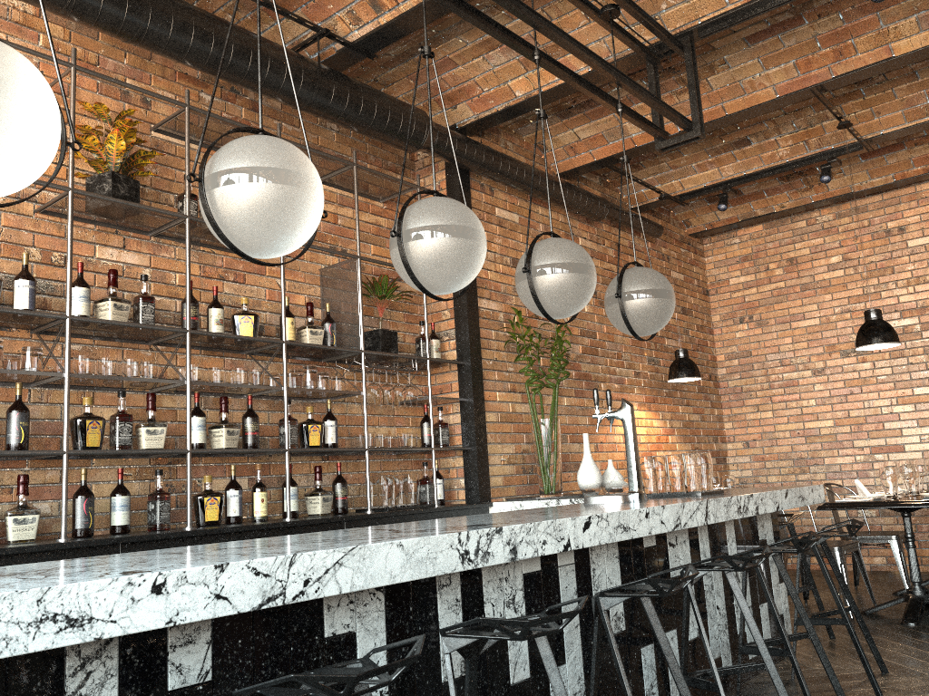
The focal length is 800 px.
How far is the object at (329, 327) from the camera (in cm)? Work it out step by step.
Edge pixels: (328, 302), (330, 347)
Physical size ≈ 26.0 cm
Apparent size = √((330 - 328)² + (347 - 302)²) = 45 px
Distance = focal length × physical size / apparent size = 800 × 26.0 / 45 = 462.2 cm
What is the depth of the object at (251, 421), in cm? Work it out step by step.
Edge pixels: (250, 394), (250, 449)
Physical size ≈ 28.8 cm
Apparent size = 449 - 394 = 55 px
Distance = focal length × physical size / apparent size = 800 × 28.8 / 55 = 418.9 cm
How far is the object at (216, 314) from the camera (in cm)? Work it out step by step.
Edge pixels: (215, 285), (215, 334)
Physical size ≈ 25.7 cm
Apparent size = 334 - 285 = 49 px
Distance = focal length × physical size / apparent size = 800 × 25.7 / 49 = 419.6 cm
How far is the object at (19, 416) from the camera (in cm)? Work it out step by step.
Edge pixels: (19, 381), (17, 450)
Physical size ≈ 28.6 cm
Apparent size = √((19 - 17)² + (450 - 381)²) = 69 px
Distance = focal length × physical size / apparent size = 800 × 28.6 / 69 = 331.6 cm
